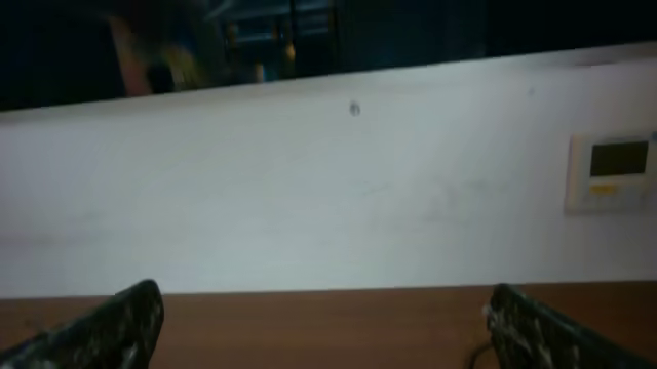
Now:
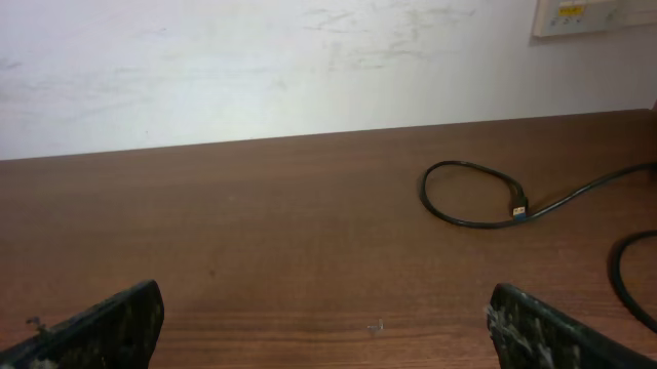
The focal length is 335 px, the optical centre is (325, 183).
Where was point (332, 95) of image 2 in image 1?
[370, 253]
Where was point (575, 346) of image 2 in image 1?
on the gripper
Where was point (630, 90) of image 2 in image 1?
out of view
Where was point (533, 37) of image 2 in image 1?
[566, 210]
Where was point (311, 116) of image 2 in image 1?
[350, 271]
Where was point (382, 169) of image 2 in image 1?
[422, 343]
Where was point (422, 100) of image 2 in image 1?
[459, 262]
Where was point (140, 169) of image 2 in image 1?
[183, 318]
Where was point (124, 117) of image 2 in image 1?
[177, 261]
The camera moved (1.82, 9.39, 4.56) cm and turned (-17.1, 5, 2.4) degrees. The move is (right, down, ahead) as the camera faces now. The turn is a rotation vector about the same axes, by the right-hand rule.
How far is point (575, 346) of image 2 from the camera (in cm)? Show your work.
Same point in image 1: it moves with the camera, so can't triangulate
Depth ≈ 6.4 cm
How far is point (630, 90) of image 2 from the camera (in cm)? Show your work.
Same point in image 1: out of view, so can't triangulate
Depth ≈ 58.1 cm
